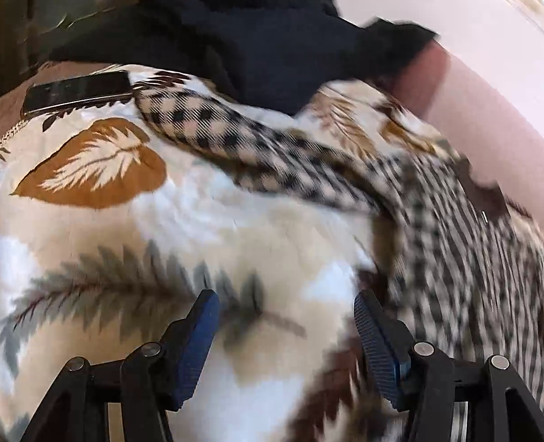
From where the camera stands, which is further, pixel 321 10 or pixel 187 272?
pixel 321 10

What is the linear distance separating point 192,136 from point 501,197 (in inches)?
22.70

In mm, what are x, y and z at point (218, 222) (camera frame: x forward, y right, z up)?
(220, -44, -1)

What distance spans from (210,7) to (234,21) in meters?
0.103

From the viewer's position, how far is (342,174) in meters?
0.304

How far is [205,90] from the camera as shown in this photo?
343 mm

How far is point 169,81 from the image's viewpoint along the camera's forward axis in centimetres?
32.5

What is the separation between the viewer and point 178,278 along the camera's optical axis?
18.2cm

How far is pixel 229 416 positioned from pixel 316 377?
0.066m

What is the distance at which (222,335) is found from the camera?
0.170 metres

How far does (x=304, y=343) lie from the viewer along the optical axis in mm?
180

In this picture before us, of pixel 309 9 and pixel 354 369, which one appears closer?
pixel 354 369

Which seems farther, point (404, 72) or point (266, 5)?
point (404, 72)

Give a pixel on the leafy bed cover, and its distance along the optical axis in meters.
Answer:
(80, 237), 0.172 meters

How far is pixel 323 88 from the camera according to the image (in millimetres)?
437

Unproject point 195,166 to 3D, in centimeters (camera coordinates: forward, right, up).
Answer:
(25.0, -7.3, 5.2)

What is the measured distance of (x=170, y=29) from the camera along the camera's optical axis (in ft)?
1.136

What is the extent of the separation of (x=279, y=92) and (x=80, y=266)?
31.3cm

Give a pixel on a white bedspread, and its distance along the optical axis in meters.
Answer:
(218,210), 0.228 meters
